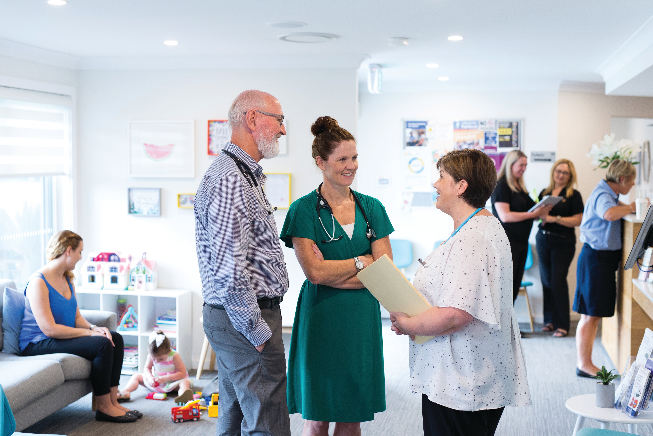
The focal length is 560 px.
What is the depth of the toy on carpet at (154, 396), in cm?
379.9
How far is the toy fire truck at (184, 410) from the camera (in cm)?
343.9
